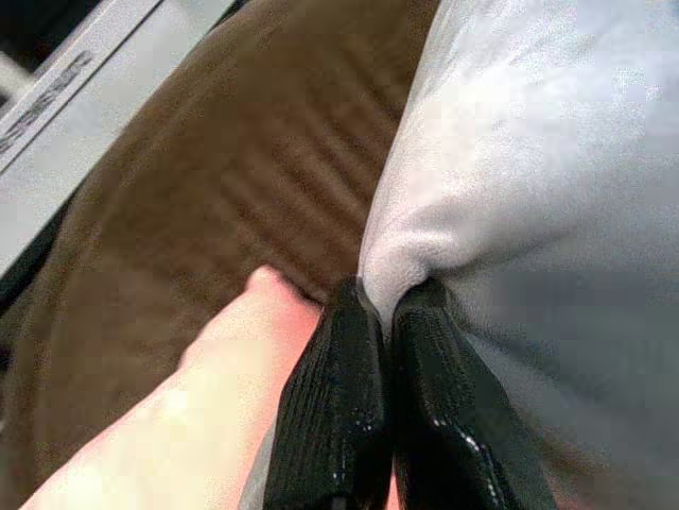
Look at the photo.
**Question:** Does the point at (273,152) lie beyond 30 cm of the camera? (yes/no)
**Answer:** yes

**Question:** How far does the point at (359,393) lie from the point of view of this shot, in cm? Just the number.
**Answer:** 6.1

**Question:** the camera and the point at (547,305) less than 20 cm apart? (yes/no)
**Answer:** yes

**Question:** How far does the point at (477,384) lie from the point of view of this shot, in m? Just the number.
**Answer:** 0.064

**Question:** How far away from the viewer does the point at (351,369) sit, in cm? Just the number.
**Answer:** 6.5

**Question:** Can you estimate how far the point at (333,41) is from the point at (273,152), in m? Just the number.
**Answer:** 0.112

